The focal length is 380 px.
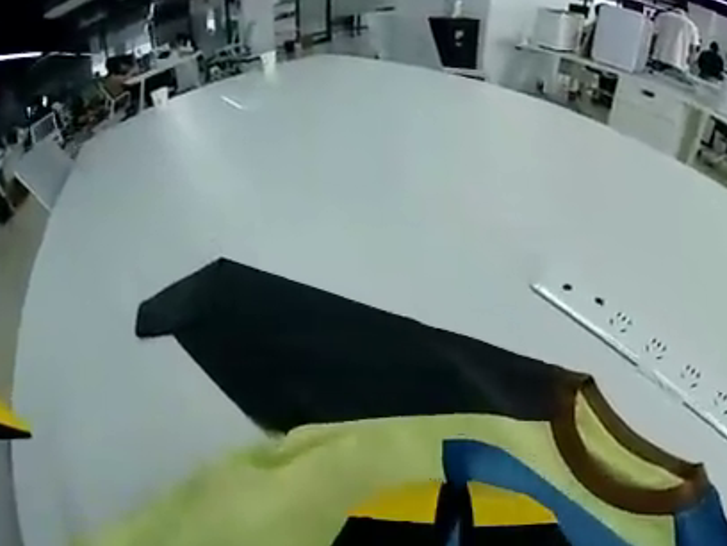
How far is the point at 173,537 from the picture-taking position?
0.184 meters

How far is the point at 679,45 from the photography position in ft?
6.822

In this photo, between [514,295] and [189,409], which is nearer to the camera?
[189,409]

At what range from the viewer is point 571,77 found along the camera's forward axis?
262.2 centimetres

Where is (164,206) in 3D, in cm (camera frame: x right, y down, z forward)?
(-31.4, -10.7, 52.2)

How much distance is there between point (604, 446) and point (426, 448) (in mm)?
124

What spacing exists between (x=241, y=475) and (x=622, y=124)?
2248 mm

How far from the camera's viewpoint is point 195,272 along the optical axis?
388 mm

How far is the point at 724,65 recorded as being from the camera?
9.423 feet

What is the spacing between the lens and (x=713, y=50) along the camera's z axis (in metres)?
2.912

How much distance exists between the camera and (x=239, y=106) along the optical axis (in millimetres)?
921

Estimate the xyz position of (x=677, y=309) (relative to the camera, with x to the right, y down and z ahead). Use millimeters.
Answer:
(311, 31, 278)

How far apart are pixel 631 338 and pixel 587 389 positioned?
8.2 cm

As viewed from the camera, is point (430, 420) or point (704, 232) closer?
point (430, 420)

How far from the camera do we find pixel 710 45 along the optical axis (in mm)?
2921

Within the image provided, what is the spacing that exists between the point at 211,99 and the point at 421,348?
3.799 feet

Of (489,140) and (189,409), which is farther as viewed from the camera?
(489,140)
